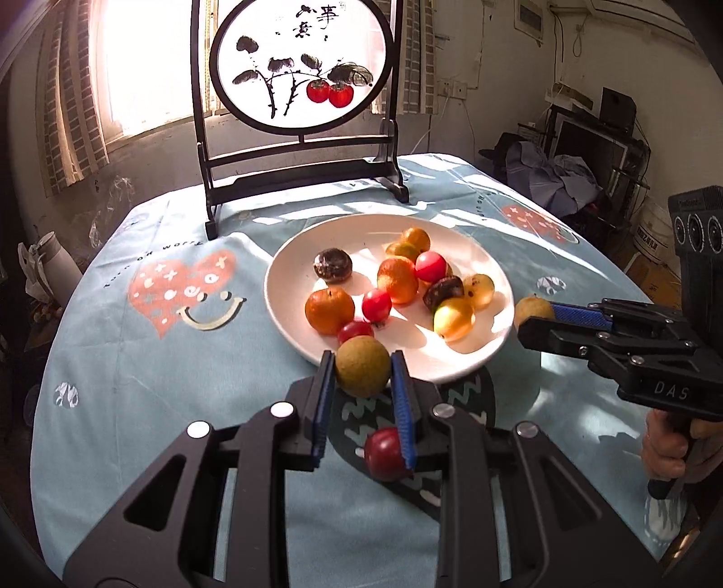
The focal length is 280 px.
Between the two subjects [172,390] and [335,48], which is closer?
[172,390]

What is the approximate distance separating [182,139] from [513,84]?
1.590 metres

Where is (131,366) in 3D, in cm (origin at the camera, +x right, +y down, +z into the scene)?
(-23.1, 7.9, 19.9)

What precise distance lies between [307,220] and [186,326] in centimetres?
23.8

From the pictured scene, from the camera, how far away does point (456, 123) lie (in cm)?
111.0

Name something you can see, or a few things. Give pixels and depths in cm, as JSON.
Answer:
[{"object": "similar greenish-brown fruit", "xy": [533, 308], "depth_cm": 13.4}, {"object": "round brown-green fruit", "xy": [362, 378], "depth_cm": 11.3}, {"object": "white plate", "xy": [283, 290], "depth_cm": 27.4}, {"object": "red fruit", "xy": [384, 455], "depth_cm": 14.9}]

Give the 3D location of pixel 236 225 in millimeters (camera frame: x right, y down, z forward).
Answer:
(-202, -100, 409)

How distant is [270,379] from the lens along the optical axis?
218 millimetres

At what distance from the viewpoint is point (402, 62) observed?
723mm

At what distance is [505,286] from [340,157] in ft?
3.149

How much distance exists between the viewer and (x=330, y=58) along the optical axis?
0.336 m

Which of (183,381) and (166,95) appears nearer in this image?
(183,381)

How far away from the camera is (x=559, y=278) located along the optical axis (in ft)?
1.040

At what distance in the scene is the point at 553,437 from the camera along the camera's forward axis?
17.3 centimetres

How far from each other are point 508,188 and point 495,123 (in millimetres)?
929

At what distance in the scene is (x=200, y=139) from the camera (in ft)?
1.135

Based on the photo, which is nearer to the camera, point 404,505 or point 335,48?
point 404,505

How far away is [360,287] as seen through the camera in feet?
0.991
